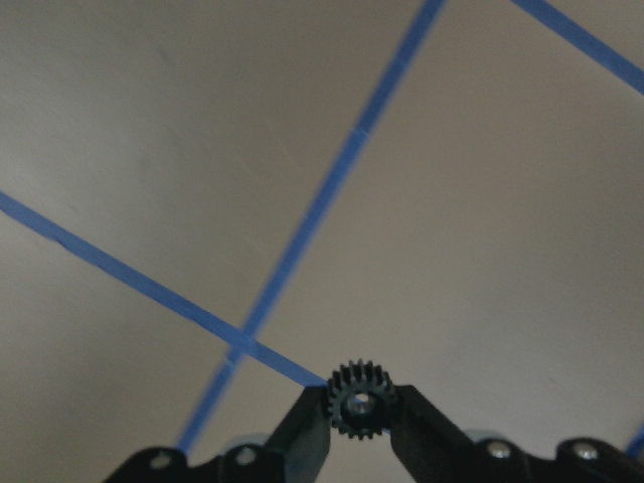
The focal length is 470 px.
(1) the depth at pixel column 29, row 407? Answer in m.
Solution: 0.280 m
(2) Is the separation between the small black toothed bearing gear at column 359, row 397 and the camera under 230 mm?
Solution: Yep
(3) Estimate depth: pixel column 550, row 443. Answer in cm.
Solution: 28.8 cm
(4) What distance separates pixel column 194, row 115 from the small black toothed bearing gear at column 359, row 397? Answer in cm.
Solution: 17.8 cm
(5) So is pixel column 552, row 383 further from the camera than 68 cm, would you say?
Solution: Nope
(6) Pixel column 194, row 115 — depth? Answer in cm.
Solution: 25.5 cm
